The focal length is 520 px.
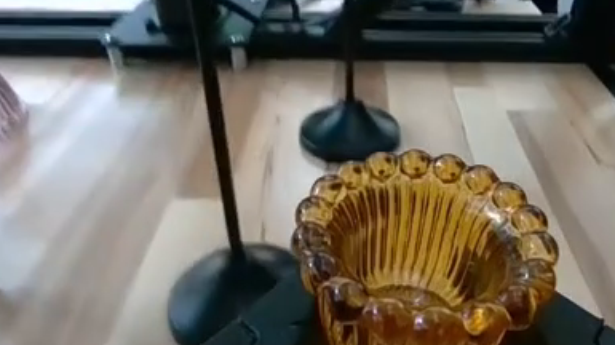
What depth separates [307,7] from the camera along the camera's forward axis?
563 millimetres

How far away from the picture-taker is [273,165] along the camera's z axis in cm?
35.1

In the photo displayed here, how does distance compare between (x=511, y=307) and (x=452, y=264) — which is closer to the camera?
(x=511, y=307)

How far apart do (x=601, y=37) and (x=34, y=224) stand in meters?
0.47

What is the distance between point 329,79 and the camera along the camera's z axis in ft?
1.50

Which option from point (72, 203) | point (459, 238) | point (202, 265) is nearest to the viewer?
point (459, 238)

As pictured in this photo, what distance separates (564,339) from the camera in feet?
0.22

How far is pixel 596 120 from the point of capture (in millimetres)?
391

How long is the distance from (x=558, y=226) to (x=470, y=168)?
0.23 metres

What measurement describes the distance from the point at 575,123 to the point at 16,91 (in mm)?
456

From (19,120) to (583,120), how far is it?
435 millimetres

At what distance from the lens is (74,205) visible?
32.2 cm

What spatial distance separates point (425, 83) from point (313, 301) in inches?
15.65

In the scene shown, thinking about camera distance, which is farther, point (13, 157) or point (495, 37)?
point (495, 37)

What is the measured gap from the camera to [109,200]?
325 mm

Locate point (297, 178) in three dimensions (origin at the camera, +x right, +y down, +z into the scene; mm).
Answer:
(-5, 4, 337)

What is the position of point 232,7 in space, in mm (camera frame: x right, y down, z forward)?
(-67, -150, 488)

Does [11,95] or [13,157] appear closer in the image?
[13,157]

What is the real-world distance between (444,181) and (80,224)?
266mm

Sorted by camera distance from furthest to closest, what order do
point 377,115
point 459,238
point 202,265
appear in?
point 377,115 > point 202,265 > point 459,238

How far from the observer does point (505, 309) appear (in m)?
0.07

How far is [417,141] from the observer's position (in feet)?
1.22

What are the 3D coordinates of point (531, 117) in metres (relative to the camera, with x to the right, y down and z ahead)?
(0.179, -0.044, 0.400)
